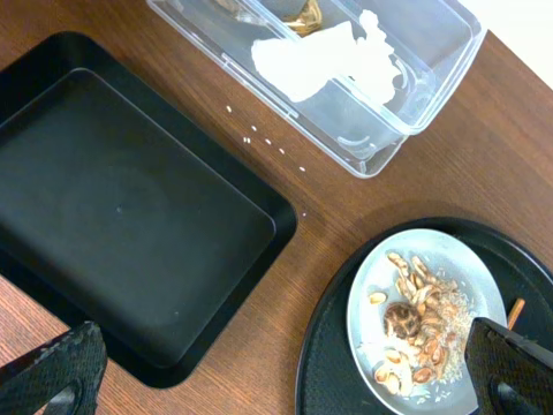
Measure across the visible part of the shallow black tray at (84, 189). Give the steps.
Actual size ≈ 19.5 cm
Edges: (25, 291), (166, 103)
Apparent size = √((166 - 25)² + (291 - 103)²) = 235 px
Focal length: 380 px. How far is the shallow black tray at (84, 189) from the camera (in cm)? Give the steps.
Distance from the camera = focal length × actual size / apparent size = 380 × 19.5 / 235 = 31.5 cm
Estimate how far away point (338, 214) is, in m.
0.40
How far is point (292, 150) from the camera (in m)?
0.40
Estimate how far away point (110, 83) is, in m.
0.36
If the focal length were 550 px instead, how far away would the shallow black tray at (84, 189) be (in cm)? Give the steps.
Distance from the camera = focal length × actual size / apparent size = 550 × 19.5 / 235 = 45.6 cm
